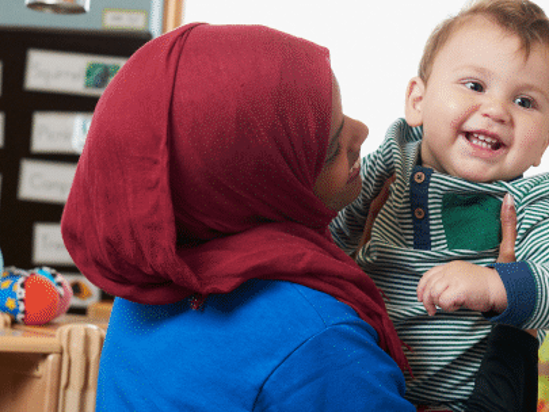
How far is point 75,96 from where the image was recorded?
3.29m

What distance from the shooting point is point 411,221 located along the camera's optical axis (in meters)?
1.00

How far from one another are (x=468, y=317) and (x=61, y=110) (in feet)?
8.54

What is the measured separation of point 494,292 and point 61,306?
142cm

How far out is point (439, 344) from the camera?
3.10 ft

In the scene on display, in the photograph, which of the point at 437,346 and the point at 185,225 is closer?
the point at 185,225

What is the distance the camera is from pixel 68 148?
3.28m

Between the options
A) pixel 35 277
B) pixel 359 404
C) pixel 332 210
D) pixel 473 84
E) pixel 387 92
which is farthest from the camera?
pixel 387 92

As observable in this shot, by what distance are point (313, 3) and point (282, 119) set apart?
2.67 metres

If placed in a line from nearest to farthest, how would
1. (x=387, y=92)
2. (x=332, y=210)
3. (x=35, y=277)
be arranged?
(x=332, y=210)
(x=35, y=277)
(x=387, y=92)

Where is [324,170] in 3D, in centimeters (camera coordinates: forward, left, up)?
(82, -5, 3)

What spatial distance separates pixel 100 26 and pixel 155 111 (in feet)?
8.92

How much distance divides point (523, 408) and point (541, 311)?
0.13 m

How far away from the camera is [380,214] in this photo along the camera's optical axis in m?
1.04

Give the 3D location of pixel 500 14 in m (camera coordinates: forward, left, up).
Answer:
(1.02, -0.27, 0.23)

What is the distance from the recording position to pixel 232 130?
70 cm

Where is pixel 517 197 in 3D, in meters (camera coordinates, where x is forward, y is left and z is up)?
(0.98, -0.28, 0.01)

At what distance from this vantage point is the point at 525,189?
3.21 ft

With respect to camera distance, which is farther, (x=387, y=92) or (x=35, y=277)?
(x=387, y=92)

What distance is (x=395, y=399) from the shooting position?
689 mm

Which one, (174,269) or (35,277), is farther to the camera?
(35,277)

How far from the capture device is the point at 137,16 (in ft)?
10.7

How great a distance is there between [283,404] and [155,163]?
22 centimetres
